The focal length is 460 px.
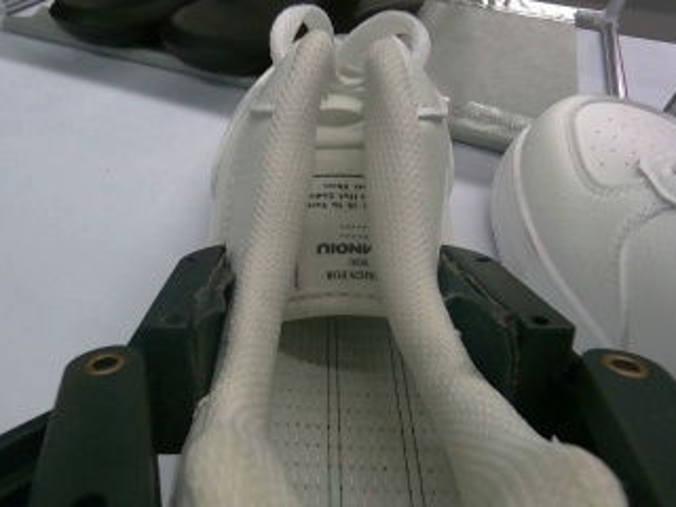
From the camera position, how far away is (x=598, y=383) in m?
0.068

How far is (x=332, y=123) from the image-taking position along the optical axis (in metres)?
0.138

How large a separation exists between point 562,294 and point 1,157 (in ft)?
0.916

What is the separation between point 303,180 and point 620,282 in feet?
0.362

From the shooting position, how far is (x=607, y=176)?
0.168 metres

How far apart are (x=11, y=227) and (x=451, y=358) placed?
21.2 centimetres

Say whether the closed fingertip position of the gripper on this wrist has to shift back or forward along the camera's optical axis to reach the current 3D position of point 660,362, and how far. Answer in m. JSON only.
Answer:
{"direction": "forward", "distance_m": 0.027}

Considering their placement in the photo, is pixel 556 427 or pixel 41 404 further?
pixel 41 404

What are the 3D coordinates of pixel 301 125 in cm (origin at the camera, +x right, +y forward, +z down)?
(-0.8, 9.6, -2.7)

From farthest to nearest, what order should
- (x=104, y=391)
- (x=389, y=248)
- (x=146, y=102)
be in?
1. (x=146, y=102)
2. (x=389, y=248)
3. (x=104, y=391)

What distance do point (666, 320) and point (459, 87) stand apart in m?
0.231

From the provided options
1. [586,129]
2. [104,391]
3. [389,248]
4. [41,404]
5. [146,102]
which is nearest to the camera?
[104,391]

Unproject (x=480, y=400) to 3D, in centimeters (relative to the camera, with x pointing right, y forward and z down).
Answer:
(2.2, 7.3, 2.3)

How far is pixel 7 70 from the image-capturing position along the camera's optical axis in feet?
0.980

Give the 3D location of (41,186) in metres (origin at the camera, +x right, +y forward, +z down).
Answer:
(-0.152, 0.221, -0.034)

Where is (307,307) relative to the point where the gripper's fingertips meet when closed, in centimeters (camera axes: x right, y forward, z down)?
(-0.5, 0.1, 0.7)

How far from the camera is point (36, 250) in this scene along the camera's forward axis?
0.193 meters

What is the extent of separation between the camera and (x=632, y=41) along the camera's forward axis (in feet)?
1.378

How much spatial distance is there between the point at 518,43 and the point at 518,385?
15.10 inches

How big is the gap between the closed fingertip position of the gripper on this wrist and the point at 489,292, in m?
0.039

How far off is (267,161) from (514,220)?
0.139 m

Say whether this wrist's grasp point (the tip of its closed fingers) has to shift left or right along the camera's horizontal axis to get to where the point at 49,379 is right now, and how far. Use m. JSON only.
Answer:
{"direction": "left", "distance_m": 0.101}

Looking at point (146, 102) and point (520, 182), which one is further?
point (146, 102)

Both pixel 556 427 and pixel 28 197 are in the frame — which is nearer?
pixel 556 427

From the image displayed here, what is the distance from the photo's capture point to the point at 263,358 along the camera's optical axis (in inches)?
3.19

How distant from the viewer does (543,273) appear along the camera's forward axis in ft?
0.591

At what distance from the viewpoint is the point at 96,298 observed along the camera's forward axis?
179 millimetres
